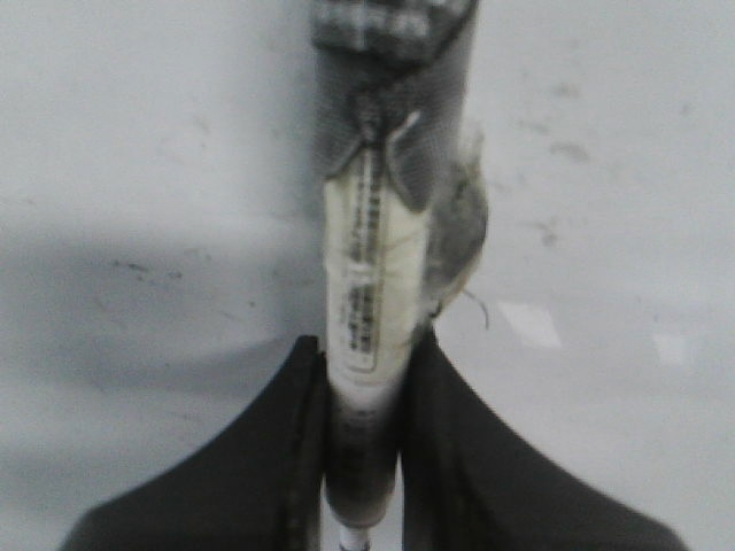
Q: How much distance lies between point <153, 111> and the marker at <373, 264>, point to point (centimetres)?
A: about 5 cm
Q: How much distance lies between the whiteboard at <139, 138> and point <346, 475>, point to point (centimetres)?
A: about 7 cm
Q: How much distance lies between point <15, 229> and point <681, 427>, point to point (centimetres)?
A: about 15 cm
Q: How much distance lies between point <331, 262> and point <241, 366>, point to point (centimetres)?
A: about 6 cm
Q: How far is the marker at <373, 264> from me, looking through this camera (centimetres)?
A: about 8 cm
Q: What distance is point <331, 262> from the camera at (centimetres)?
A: about 9 cm
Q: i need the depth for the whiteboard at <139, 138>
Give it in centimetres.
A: about 11 cm
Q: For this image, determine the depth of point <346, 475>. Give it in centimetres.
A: about 11 cm
